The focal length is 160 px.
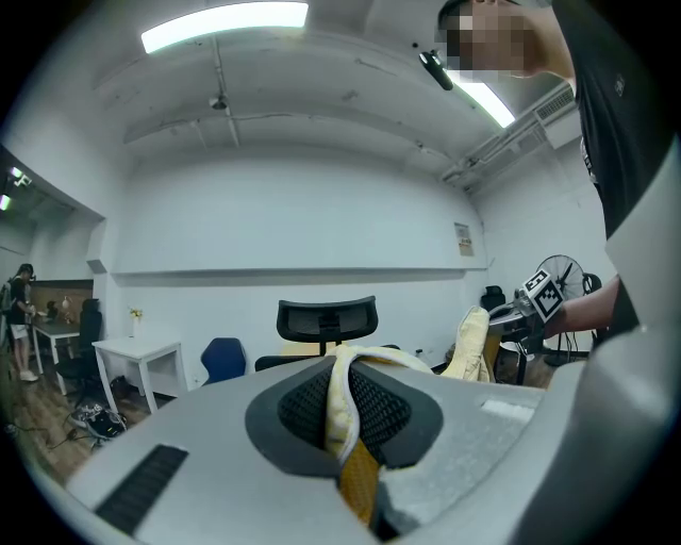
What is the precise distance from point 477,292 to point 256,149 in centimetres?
386.5

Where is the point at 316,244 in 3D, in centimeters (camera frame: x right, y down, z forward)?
(-24.5, -29.5, 160.4)

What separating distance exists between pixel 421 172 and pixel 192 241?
321.0 centimetres

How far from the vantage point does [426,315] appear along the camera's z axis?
195.2cm

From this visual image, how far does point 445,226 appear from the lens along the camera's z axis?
6.968ft

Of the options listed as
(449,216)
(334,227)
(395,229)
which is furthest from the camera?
(449,216)

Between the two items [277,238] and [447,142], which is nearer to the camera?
[277,238]

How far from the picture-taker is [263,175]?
154.9cm

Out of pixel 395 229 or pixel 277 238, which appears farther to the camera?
pixel 395 229

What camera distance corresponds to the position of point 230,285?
4.705ft

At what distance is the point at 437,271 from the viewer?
209.0 cm

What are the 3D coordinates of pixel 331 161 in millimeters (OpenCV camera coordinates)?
(-116, -1408, 1781)

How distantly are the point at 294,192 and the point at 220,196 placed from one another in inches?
32.04

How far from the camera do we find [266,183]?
1.549 m

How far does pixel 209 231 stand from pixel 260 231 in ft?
1.811

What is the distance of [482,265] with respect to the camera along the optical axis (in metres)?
2.284

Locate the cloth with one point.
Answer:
[343, 399]

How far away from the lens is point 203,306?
133.4 cm
